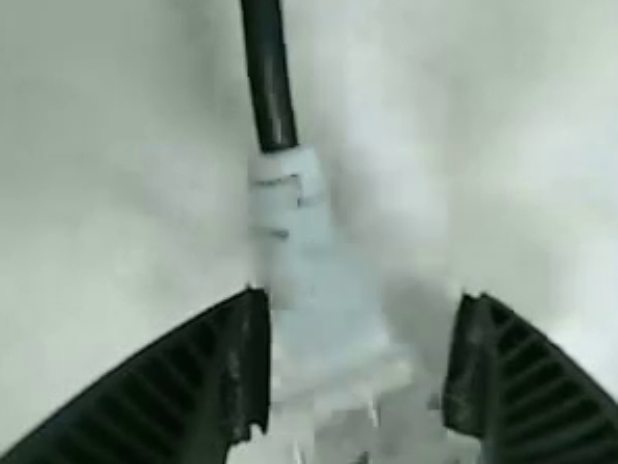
ok so the spot at (365, 209) and the spot at (161, 373), which one is further away from the camera in this shot
Reply in plain English. The spot at (365, 209) is deeper.
Ranking the spot at (94, 338) and the spot at (271, 38) by distance from the camera, which comes out farther? Reply in plain English. The spot at (94, 338) is the farther one.
The spot at (502, 171) from the spot at (512, 238), distance? In centimeters, please. Reply in plain English. Somewhere around 1.2 cm.
Tell me how far into the scene the spot at (512, 238) sits, measured from the camera. In centimeters, please. Reply in plain English. It's 14.1 cm away.
Given 7 cm, is the spot at (502, 171) nearer the camera than that? No.
If I drew a straight line from the spot at (271, 38) to the spot at (94, 338), how long would it be? In centimeters, please. Reply in plain English. I'd say 6.2 cm.
Say the depth of the spot at (69, 130). In centimeters, please. Reply in plain English. Estimated at 13.6 cm.
